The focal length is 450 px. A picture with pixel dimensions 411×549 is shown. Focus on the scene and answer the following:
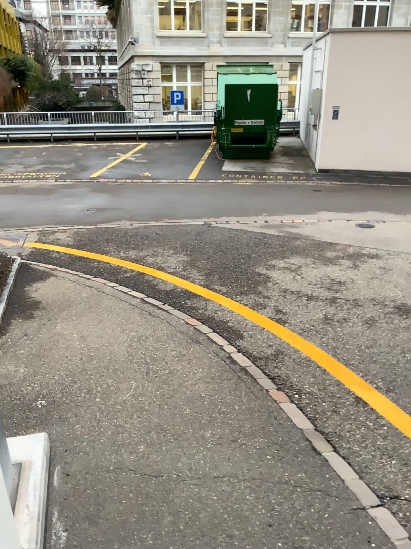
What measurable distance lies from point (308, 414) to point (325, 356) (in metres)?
0.71

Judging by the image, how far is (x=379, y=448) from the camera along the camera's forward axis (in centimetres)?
265

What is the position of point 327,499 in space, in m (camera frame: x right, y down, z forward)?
(0.62, 1.16, 2.28)

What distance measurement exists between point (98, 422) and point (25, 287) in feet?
8.16

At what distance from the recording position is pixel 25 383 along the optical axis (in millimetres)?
3186

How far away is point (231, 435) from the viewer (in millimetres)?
2729

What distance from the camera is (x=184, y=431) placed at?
109 inches

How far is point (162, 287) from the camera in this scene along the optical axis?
489 centimetres

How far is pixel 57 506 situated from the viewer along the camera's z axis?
7.37 ft

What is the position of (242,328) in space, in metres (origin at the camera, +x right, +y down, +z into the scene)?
(0.33, 0.53, 4.06)

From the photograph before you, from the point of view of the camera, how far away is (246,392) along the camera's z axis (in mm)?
3139

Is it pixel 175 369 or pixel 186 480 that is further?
pixel 175 369

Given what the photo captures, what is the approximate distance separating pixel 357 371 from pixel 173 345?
1.45m

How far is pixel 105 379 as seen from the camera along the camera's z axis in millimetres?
3254

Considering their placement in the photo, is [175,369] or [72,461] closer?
[72,461]

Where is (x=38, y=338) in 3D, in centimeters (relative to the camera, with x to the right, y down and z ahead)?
(-140, 59, 381)

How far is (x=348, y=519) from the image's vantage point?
2.18 m

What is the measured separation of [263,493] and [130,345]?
1750mm

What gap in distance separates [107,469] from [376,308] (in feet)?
10.00

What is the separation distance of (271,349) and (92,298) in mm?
1951
